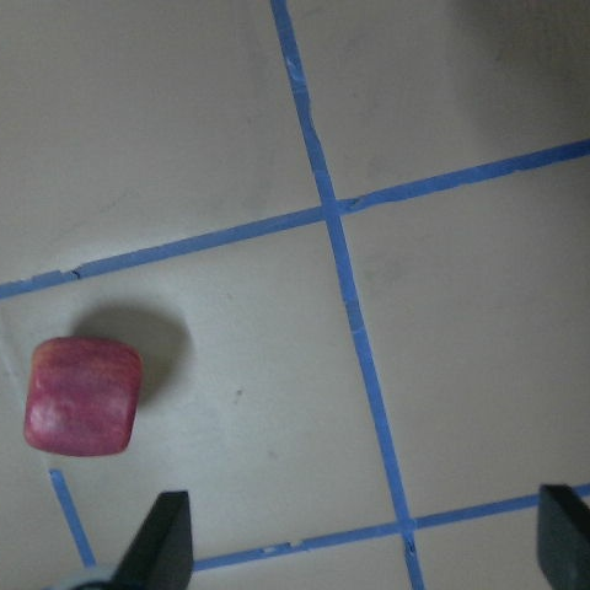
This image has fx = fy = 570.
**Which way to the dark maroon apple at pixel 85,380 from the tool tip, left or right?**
Left.

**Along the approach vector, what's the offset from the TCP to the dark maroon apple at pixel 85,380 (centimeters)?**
20.7 cm.

